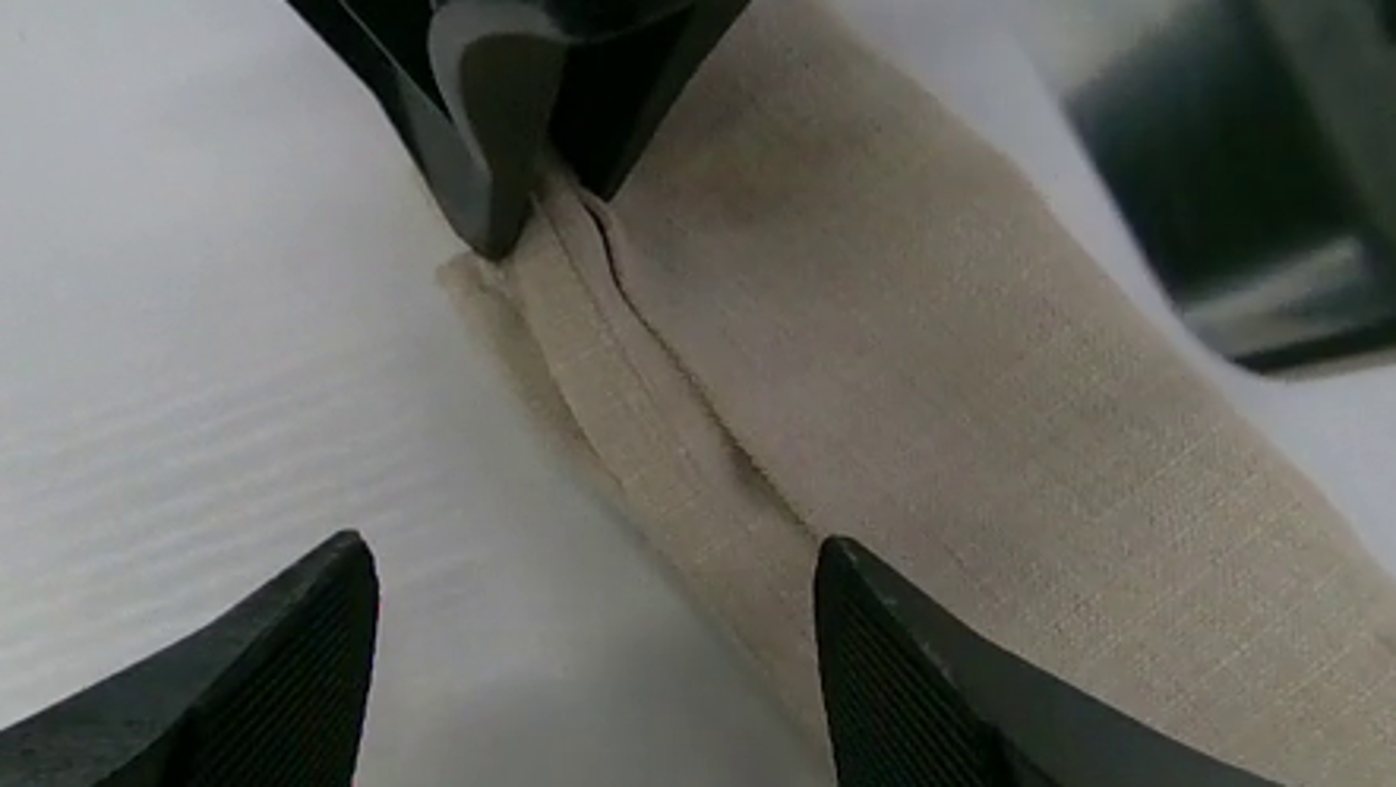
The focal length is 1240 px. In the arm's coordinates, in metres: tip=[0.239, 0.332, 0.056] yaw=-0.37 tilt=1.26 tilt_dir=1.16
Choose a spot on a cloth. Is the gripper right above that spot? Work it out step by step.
Cloth: pixel (825, 323)
Where the gripper would land: (584, 574)
Gap right in the picture ≈ 0.042 m
Gap up in the picture ≈ 0.052 m
Picture right, in the arm's axes = (cos(yaw), sin(yaw)) = (cos(-0.37), sin(-0.37)) = (0.932, -0.362)
Picture up, in the arm's axes = (-sin(yaw), cos(yaw)) = (0.362, 0.932)
Move = gap right × picture right + gap up × picture up = 0.042 × (0.932, -0.362) + 0.052 × (0.362, 0.932) = (0.058, 0.033) m
Target = tip + move = (0.239, 0.332) + (0.058, 0.033) = (0.297, 0.365) m
Length of the move = √(0.058² + 0.033²) = 0.067 m
Lined up (within 0.02 m)? 0.067 ≥ 0.02, so no
